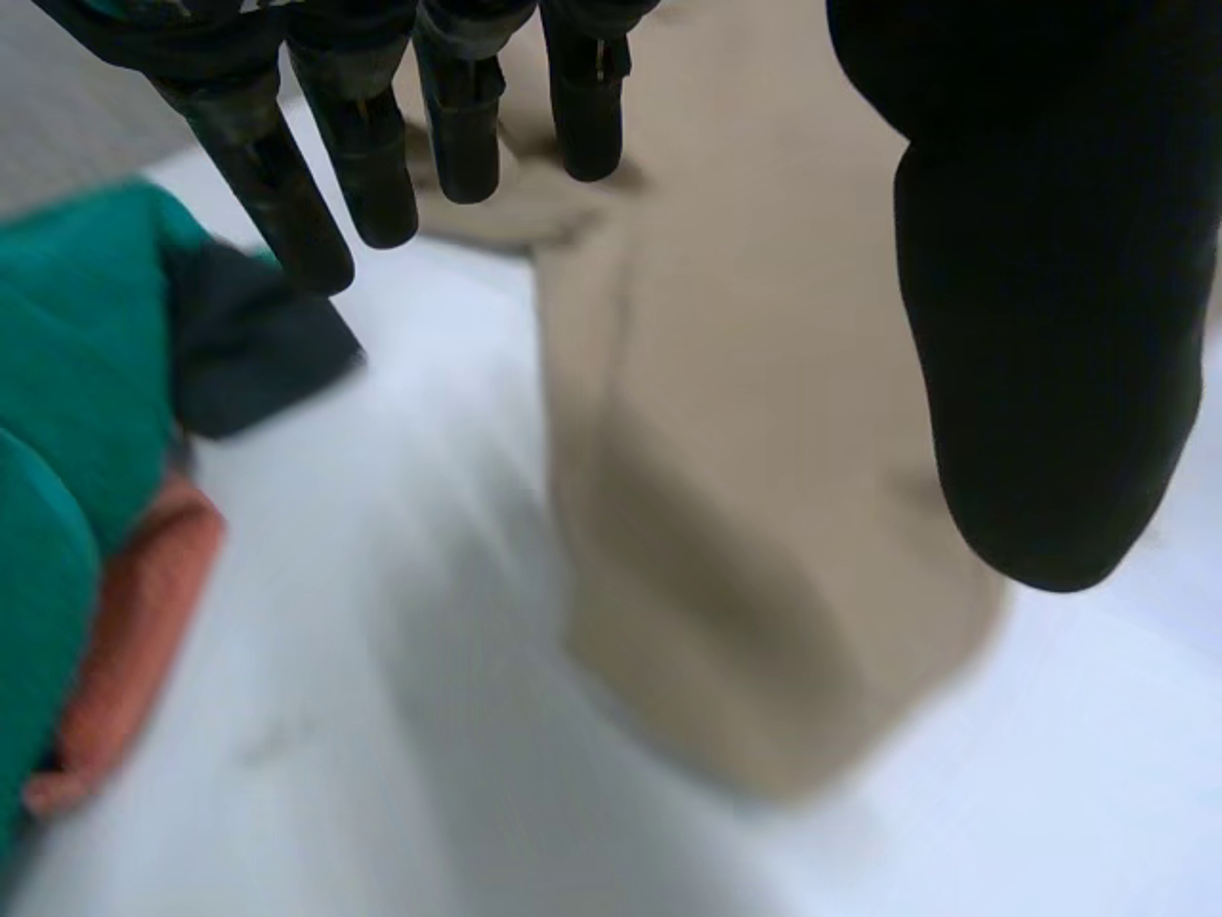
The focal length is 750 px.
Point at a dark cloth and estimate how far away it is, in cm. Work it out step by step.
Pixel: (258, 354)
Endpoints: (201, 246), (282, 409)
Span in pixels = sqrt((282 - 201)**2 + (409 - 246)**2) = 182 px
Physical span ~ 8.5 cm
Depth = focal length * physical span / span in pixels = 750 * 8.5 / 182 = 35.0 cm
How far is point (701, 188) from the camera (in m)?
0.361
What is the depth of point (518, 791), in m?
0.213
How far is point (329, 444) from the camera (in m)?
0.323
